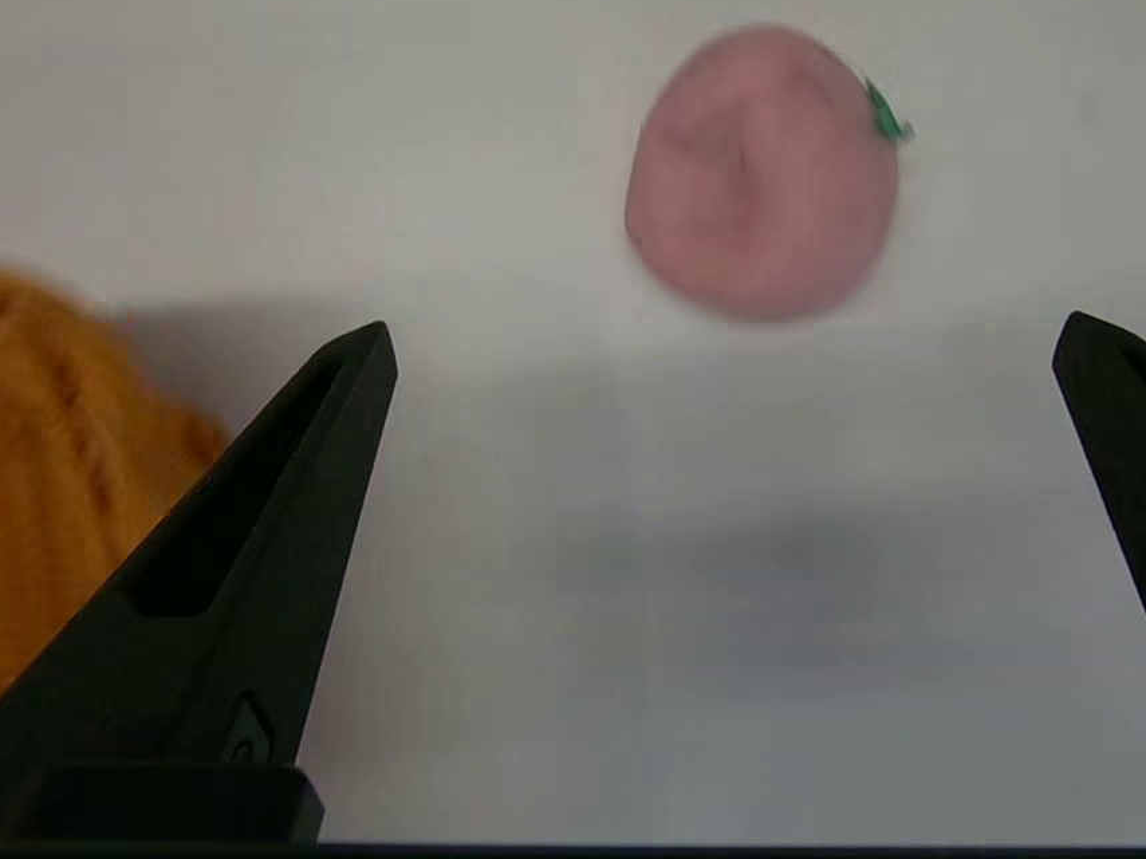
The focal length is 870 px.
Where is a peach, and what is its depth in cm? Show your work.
Pixel: (763, 174)
Opposite edges: (710, 310), (823, 45)
Apparent size = √((823 - 710)² + (310 - 45)²) = 288 px
Real size ≈ 8.4 cm
Depth = focal length × real size / apparent size = 870 × 8.4 / 288 = 25.4 cm
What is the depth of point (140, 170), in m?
0.242
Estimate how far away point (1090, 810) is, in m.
0.274
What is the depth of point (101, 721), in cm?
6.7
